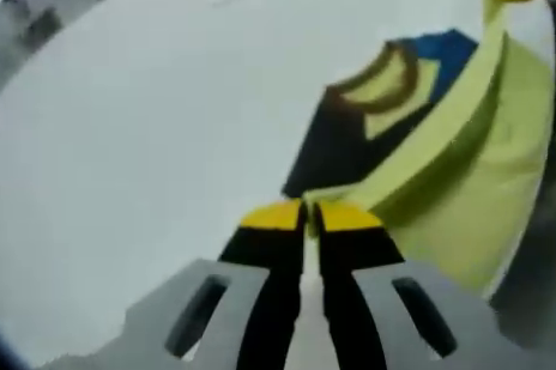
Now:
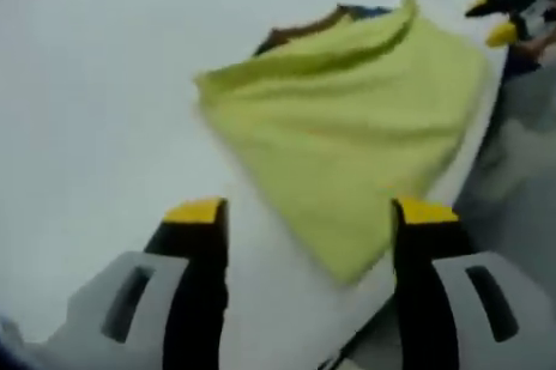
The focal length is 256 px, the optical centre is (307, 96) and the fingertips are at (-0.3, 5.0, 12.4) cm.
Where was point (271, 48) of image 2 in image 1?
[329, 110]
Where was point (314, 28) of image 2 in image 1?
[366, 75]
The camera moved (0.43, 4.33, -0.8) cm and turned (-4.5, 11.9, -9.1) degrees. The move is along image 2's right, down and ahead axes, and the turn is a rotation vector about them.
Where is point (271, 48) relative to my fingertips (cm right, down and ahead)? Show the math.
In image 1: (329, 110)
Lens distortion: small
Without the rotation = (329, 110) rotated by (4.5, -11.9, 9.1) degrees = (275, 89)
Shift in y = 89 - 48 = 41 px
Pixels from centre = 89 - 96 = -7 px
Depth = (focal length * move down - pixels from centre * move ahead) / shift = (256 * 4.33 - (-7) * (-0.8)) / 41 = (1108.48 - 5.6) / 41 = 1102.88 / 41 = 26.9 cm
Right of the camera = (x - centre x) * depth / focal length = (271 - 307) * 26.9 / 256 = -3.8 cm
Down from the camera = (y - centre y) * depth / focal length = (48 - 96) * 26.9 / 256 = -5.0 cm
Offset = (right, down, depth) - fingertips = (-3.8, -5.0, 26.9) - (-0.3, 5.0, 12.4) = (-3.5, -10.0, 14.5) cm
Between the fingers? no
